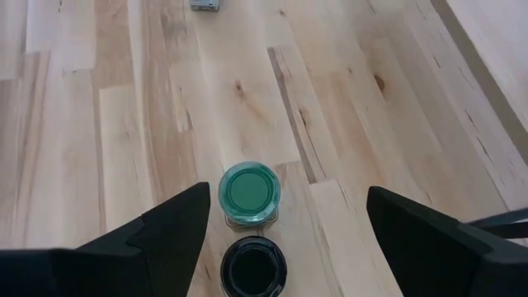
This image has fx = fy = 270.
**Question:** Find the true width of the green-lidded jar at (250, 186). Answer in millimeters.
**Answer:** roughly 44 millimeters

**Question:** How much distance separates the camera from the green-lidded jar at (250, 186), in millimeters?
**Answer:** roughly 193 millimeters

